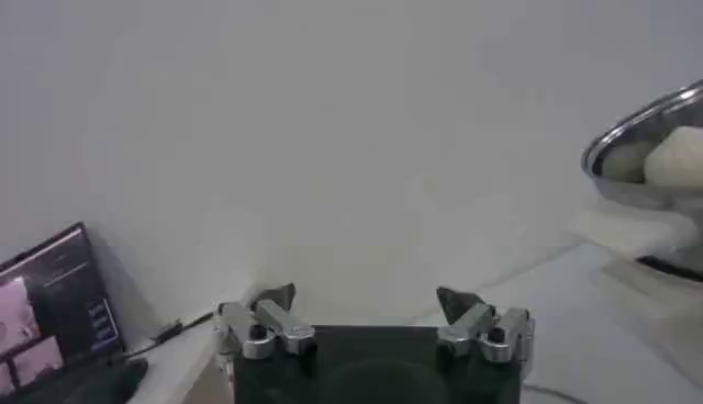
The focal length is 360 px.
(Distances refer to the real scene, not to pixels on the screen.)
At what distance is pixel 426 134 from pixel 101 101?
0.569m

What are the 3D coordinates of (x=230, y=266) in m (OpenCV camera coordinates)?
(-0.226, 0.121, 0.687)

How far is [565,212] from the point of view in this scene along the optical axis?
0.615 meters

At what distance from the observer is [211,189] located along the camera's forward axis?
0.654 metres

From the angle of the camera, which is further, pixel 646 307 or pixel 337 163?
pixel 337 163

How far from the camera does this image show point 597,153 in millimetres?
367

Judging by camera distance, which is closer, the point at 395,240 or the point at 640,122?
the point at 640,122

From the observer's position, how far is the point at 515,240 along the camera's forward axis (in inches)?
24.85

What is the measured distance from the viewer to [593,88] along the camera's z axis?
22.31 inches

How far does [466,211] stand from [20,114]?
2.673 ft

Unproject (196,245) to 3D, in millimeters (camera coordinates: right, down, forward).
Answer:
(-289, 81, 683)

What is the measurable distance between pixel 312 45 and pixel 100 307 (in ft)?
1.964

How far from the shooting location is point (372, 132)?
0.608 metres

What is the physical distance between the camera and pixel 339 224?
65.1 cm

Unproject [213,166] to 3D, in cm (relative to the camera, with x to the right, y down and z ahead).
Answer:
(-24.1, -6.4, 64.4)

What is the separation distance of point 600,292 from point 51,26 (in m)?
0.960

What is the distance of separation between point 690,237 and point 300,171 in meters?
0.510

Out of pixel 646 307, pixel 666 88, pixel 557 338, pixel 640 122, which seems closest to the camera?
pixel 646 307

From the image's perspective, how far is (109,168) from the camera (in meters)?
0.660

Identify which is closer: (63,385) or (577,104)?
(577,104)

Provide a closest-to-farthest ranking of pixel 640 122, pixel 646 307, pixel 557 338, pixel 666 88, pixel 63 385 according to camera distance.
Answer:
pixel 646 307
pixel 640 122
pixel 557 338
pixel 666 88
pixel 63 385

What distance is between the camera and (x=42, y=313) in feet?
2.236

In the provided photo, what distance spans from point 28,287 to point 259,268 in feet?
1.479
